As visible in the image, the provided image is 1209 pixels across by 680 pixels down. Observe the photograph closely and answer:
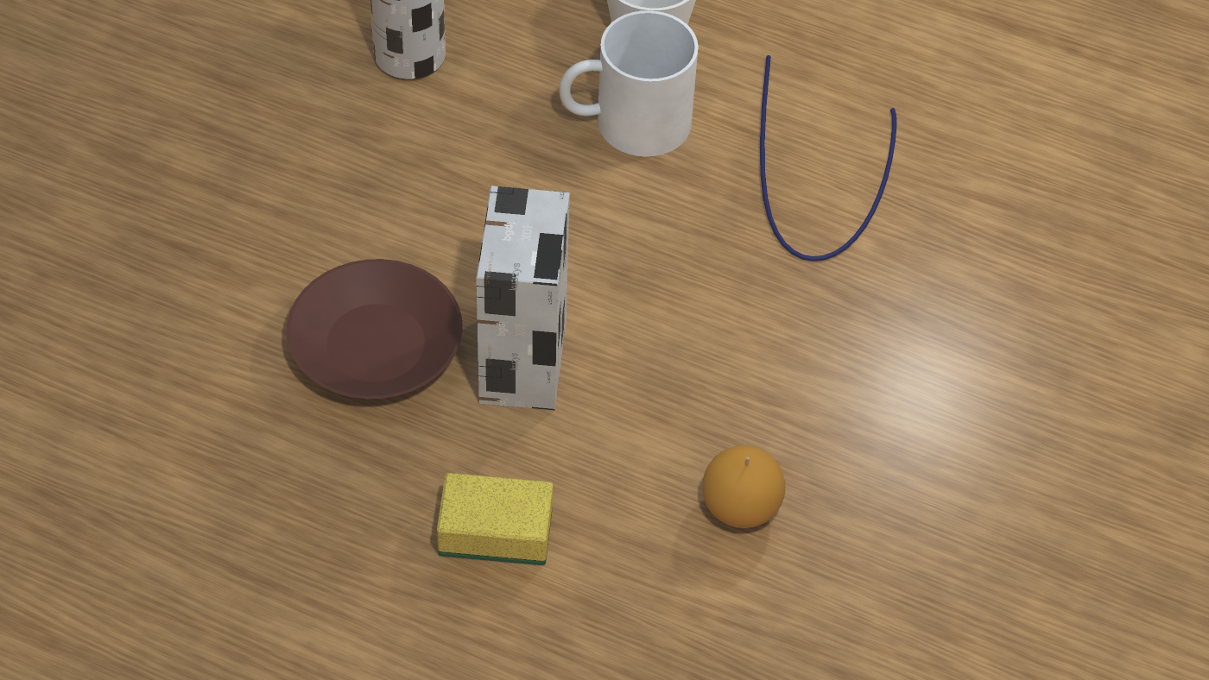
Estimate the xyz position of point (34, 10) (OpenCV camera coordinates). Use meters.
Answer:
(-0.532, -0.307, 2.209)

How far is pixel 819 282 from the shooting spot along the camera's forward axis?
2.04 metres

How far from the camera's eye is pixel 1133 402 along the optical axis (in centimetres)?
197.5

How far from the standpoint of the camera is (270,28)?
220.4 centimetres

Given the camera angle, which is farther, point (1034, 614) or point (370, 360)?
point (370, 360)

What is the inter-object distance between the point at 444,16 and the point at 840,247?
41.9cm

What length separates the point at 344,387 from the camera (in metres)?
1.94

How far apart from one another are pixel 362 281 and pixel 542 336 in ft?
0.70

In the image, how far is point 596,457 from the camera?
1.93 metres

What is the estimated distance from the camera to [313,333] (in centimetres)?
198.1

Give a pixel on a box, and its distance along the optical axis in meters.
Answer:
(522, 297), 1.834 meters

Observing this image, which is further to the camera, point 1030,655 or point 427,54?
point 427,54

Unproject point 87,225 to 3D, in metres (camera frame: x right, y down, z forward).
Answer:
(-0.449, -0.099, 2.056)

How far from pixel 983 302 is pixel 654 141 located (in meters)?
0.32

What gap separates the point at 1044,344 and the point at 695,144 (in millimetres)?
364

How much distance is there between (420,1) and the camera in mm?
2089

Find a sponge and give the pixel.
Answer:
(495, 519)

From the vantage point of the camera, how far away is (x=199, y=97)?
84.64 inches
